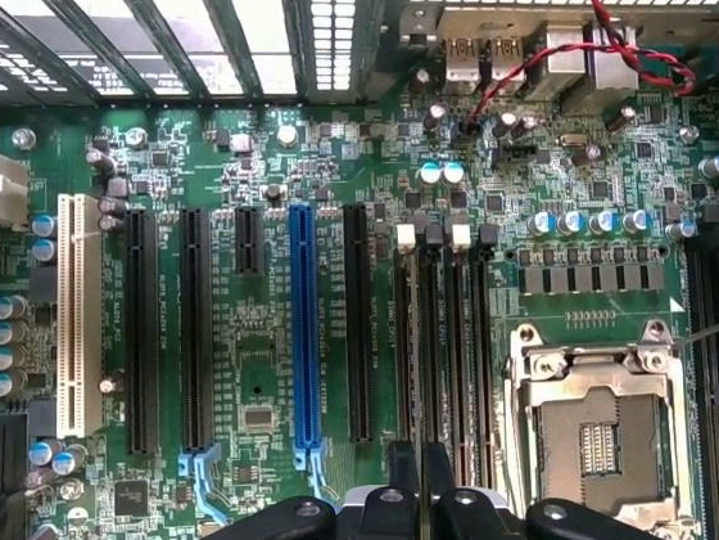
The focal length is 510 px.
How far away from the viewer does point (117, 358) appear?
0.634 feet

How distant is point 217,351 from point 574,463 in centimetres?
14.7

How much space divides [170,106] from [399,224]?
0.10 m

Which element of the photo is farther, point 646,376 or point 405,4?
point 646,376

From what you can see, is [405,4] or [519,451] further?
[519,451]

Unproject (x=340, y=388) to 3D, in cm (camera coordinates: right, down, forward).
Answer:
(-0.7, 4.6, 19.7)

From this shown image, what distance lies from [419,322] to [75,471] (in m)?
0.14

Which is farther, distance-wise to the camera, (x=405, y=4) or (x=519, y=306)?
(x=519, y=306)

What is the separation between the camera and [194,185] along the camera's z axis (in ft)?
0.66

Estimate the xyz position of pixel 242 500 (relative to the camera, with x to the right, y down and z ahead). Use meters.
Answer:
(-0.045, 0.088, 0.193)

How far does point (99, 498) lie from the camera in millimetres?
191

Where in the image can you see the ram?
(419, 453)

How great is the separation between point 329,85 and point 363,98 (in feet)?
0.06

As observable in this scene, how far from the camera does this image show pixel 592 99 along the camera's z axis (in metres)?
0.19

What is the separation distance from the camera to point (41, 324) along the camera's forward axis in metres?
0.19

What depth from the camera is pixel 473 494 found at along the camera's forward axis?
0.10 metres

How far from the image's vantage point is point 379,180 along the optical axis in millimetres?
203

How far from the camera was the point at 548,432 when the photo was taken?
198mm
